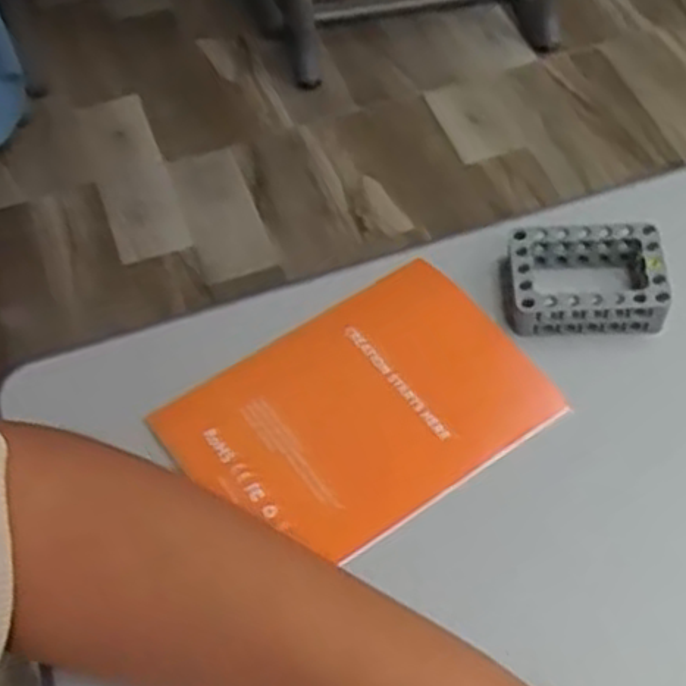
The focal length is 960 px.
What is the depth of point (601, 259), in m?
0.438
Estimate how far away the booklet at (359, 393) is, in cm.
42.1
